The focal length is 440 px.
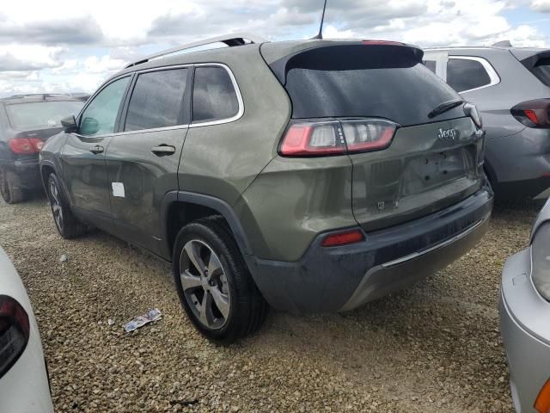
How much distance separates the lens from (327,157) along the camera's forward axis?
198cm

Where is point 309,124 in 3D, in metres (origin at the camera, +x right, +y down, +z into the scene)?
(0.16, -0.37, 2.02)

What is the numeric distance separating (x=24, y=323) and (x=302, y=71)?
63.1 inches

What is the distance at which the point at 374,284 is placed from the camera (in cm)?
206

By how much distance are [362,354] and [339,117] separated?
140cm

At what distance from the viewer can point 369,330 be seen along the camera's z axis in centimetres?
278

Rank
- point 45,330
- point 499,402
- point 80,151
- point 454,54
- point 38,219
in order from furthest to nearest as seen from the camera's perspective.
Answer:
point 38,219
point 454,54
point 80,151
point 45,330
point 499,402

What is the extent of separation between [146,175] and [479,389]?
2.29 metres

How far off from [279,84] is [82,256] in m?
3.12

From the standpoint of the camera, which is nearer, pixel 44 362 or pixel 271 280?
pixel 44 362

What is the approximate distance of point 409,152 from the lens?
213 cm

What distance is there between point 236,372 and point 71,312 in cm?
150

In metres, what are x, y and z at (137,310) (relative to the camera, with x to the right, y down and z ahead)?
(-1.02, 0.76, 3.26)

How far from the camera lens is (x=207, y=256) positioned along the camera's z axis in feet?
8.97

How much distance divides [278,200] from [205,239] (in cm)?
65

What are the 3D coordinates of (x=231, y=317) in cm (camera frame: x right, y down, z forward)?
(-24, 62, 247)

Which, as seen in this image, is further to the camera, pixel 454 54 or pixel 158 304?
pixel 454 54

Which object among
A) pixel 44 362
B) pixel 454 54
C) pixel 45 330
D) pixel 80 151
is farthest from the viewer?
pixel 454 54

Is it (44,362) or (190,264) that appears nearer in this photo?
(44,362)

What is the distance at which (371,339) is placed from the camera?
8.86 feet

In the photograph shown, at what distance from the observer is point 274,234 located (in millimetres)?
2094

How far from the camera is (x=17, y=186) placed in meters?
6.77

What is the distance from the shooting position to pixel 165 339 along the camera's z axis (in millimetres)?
2854
